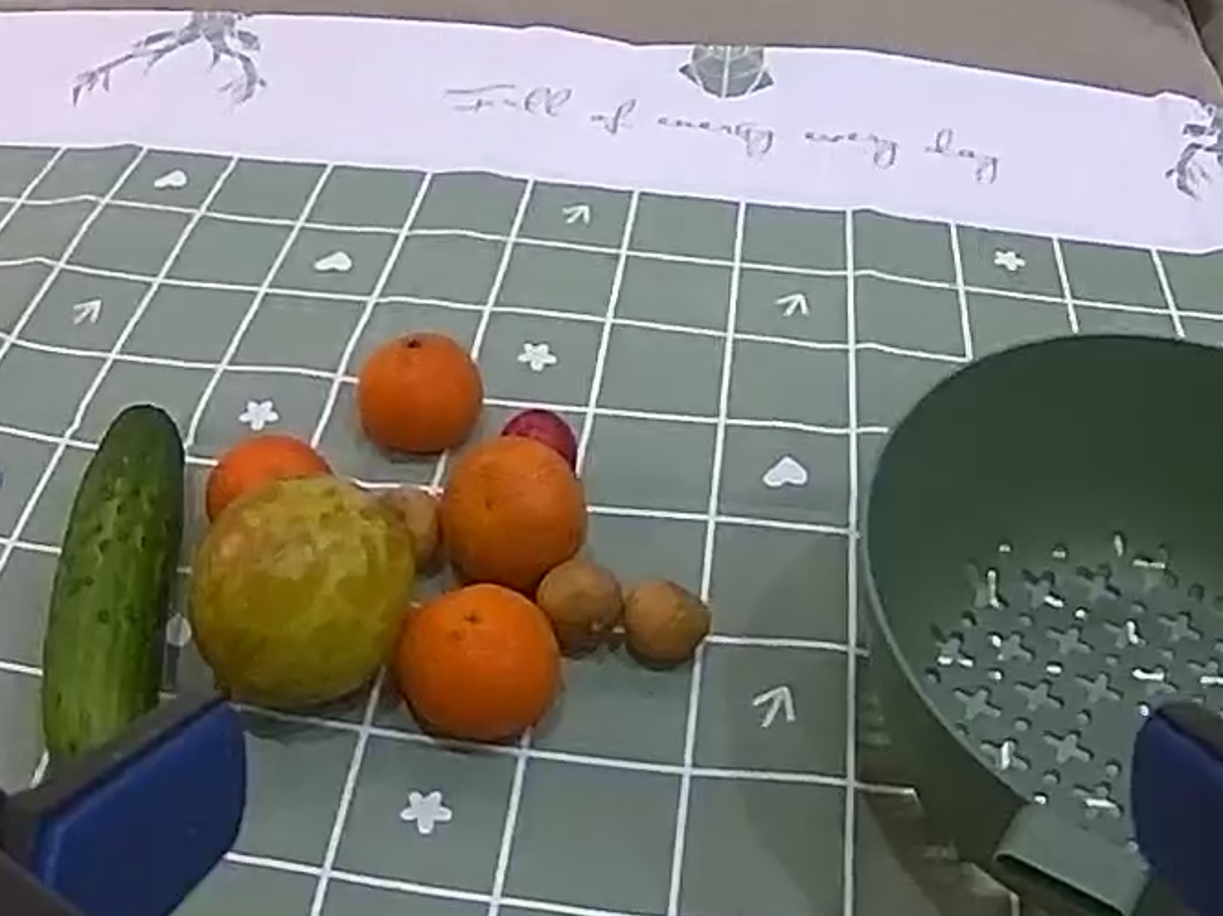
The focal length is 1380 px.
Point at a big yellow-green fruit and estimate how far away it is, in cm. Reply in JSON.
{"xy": [309, 567], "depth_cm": 36.4}
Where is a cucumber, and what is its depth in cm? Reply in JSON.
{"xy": [125, 517], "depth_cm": 40.1}
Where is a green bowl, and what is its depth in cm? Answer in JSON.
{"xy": [1097, 525], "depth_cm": 44.6}
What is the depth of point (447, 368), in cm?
47.1
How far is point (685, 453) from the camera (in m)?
0.489
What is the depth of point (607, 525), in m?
0.461
